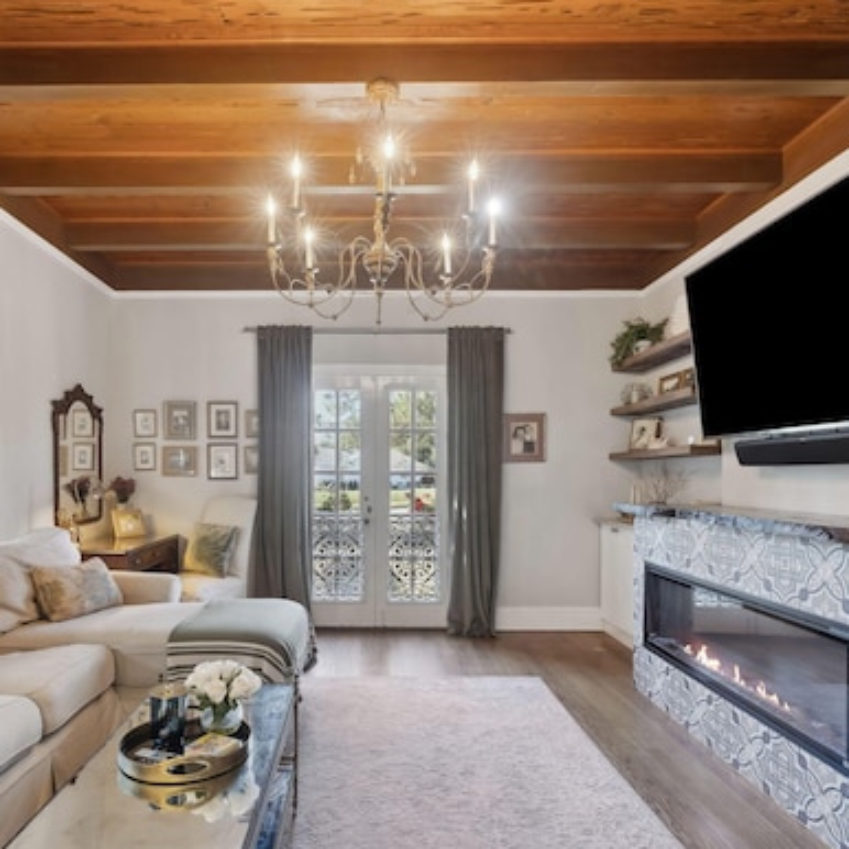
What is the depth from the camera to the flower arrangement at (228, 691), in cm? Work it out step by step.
Edges: (241, 663), (203, 726)
True span parallel to the image plane: about 21.9 cm
Span in the image = sqrt((241 - 203)^2 + (726 - 663)^2) = 74 px
Focal length: about 700 px
Depth = focal length * true span / span in the image = 700 * 21.9 / 74 = 207.2 cm
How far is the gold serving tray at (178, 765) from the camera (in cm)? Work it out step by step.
Edges: (117, 753), (248, 753)
True span parallel to the image plane: about 34.8 cm
Span in the image = 248 - 117 = 131 px
Depth = focal length * true span / span in the image = 700 * 34.8 / 131 = 186.0 cm
